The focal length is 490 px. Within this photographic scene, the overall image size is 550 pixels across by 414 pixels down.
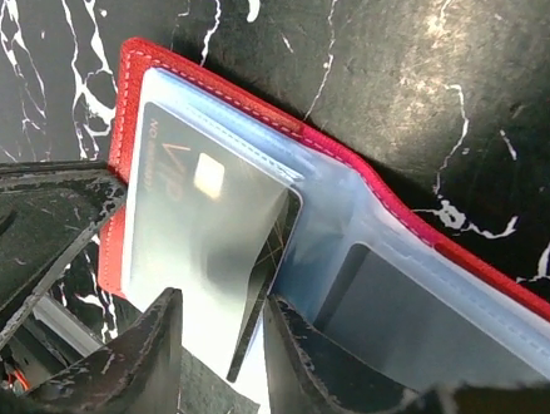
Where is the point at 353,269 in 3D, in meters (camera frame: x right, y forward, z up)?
(0.018, 0.117, -0.015)

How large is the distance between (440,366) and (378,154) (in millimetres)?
50

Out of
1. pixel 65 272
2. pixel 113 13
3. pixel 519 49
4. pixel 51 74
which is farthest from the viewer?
pixel 65 272

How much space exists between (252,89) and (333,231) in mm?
43

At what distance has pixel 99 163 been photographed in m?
0.161

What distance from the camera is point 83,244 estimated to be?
159 millimetres

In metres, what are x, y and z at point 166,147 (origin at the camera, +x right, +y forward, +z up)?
(-0.031, 0.138, 0.017)

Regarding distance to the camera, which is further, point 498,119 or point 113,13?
point 113,13

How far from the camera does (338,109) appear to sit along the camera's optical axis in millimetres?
118

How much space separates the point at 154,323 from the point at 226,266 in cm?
3.7

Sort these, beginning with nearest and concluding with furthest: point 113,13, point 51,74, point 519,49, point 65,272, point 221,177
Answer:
point 519,49 < point 221,177 < point 113,13 < point 51,74 < point 65,272

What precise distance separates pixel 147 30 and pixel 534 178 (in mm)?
109

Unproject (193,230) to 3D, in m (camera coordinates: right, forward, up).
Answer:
(-0.024, 0.145, -0.007)

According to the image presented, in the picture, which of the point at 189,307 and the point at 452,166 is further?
the point at 189,307

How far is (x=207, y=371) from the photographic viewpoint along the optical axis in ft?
0.637

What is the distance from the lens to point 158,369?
3.43 inches

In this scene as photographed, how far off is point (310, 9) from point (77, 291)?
0.621ft

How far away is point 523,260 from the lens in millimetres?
105

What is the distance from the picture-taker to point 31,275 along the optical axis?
0.506ft

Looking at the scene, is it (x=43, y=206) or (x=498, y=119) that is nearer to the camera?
(x=498, y=119)

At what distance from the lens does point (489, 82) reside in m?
0.097

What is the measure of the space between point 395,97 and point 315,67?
0.021 meters

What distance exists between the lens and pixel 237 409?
0.191 metres
